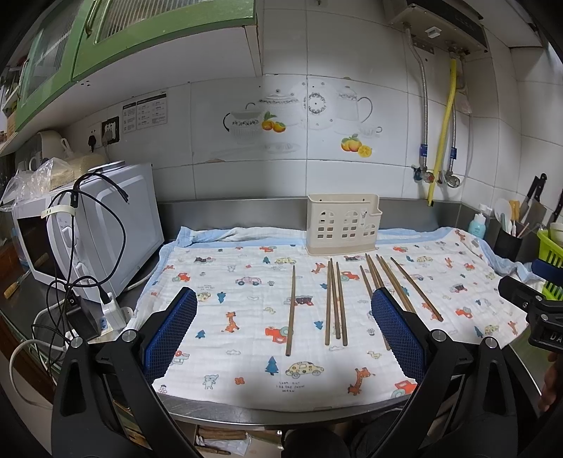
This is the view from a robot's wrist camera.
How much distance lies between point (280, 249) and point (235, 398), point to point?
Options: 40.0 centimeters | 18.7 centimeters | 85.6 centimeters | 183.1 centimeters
40.0 centimeters
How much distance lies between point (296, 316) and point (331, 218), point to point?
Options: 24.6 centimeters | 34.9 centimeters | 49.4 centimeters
24.6 centimeters
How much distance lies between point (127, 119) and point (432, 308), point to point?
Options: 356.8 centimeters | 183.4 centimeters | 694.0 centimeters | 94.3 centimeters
94.3 centimeters
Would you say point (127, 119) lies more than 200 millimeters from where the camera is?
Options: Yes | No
Yes
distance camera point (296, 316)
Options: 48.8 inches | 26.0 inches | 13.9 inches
13.9 inches
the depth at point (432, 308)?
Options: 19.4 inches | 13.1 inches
13.1 inches
